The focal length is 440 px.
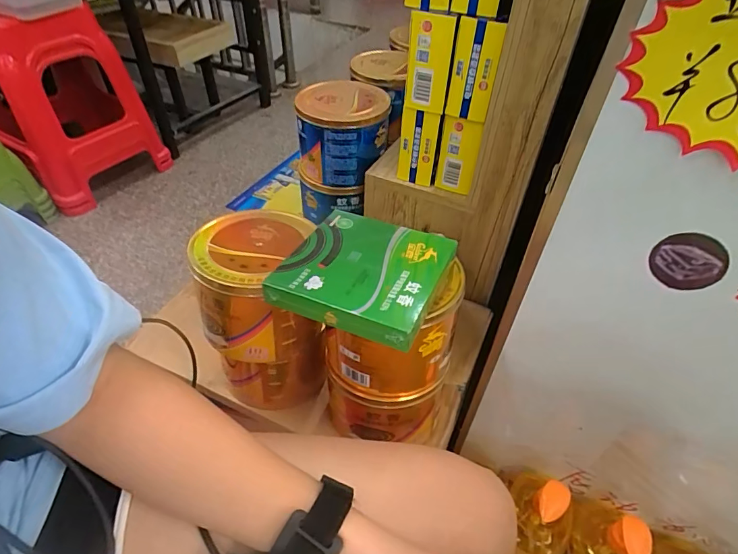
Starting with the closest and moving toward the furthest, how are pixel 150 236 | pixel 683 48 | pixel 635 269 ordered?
pixel 683 48, pixel 635 269, pixel 150 236

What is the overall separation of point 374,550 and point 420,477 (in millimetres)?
80

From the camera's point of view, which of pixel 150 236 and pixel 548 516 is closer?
pixel 548 516

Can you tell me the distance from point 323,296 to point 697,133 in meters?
0.293

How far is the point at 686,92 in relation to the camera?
29.7 cm

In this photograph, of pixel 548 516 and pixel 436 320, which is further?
pixel 548 516

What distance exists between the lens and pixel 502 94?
49.8 centimetres

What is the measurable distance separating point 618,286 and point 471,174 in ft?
0.795

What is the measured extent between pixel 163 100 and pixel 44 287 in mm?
1674

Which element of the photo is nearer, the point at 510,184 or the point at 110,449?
the point at 110,449

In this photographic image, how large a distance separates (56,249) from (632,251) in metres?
0.448

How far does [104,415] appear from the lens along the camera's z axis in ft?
0.959

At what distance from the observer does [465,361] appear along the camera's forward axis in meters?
0.616

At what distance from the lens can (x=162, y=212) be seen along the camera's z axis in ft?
4.515

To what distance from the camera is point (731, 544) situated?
55.2cm

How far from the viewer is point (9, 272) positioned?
251 millimetres

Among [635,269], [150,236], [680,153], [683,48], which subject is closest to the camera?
[683,48]

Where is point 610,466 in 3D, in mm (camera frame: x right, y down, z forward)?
(313, 246, 573)

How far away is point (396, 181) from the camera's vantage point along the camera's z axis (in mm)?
620

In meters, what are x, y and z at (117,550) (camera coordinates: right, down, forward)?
(-0.176, 0.192, 0.307)

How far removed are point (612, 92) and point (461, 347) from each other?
0.402m

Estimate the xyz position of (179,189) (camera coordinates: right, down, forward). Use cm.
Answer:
(-62.8, -29.1, 145.8)

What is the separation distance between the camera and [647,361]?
0.449 m
